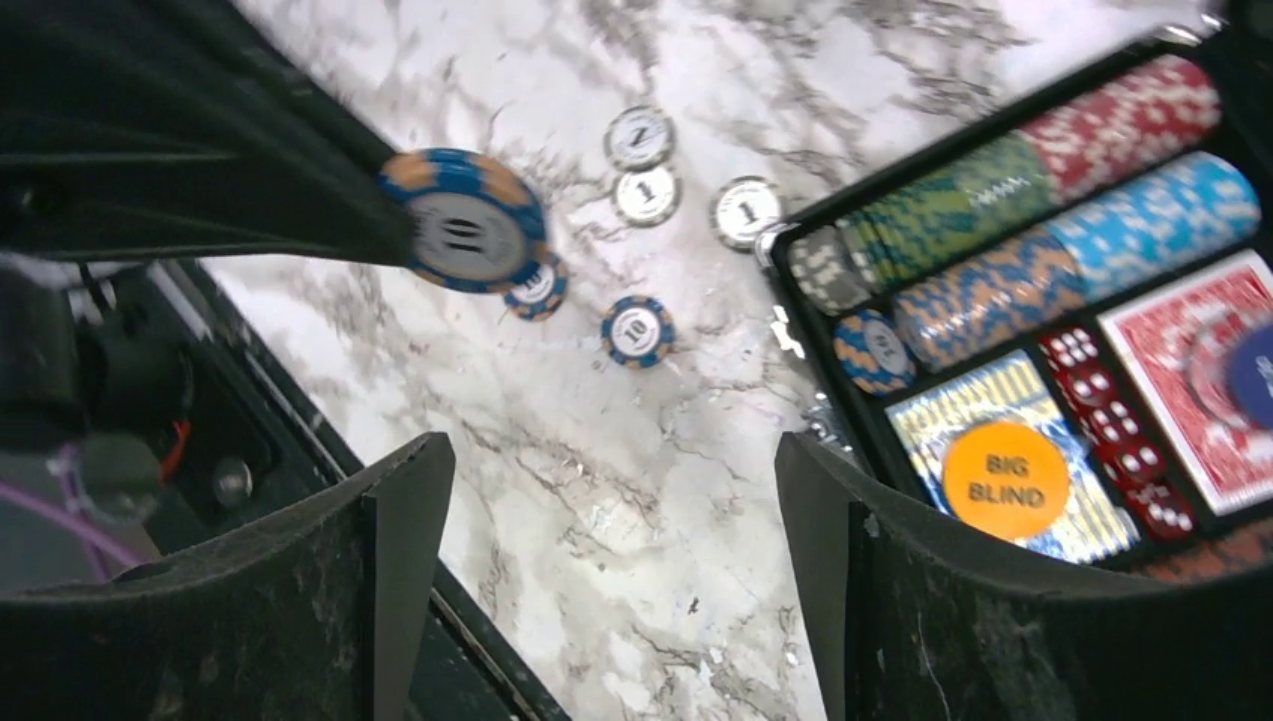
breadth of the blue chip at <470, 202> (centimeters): 2.8
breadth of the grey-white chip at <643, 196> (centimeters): 3.8
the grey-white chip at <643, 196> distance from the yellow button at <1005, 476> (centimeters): 22.8
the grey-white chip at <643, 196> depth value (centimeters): 36.7
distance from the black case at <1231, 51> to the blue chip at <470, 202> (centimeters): 32.0
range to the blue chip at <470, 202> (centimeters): 13.7
